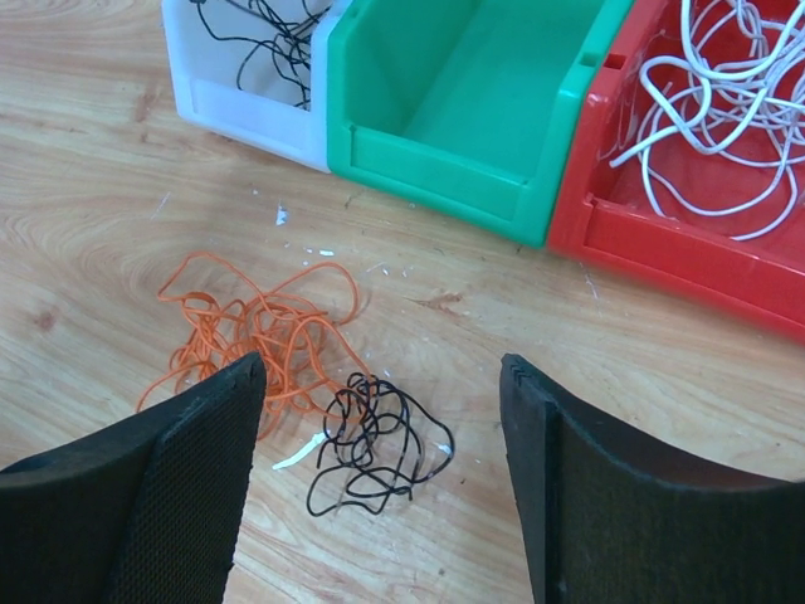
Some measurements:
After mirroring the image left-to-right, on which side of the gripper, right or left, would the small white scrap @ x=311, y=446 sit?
Right.

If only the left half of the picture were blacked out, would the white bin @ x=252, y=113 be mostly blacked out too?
Yes.

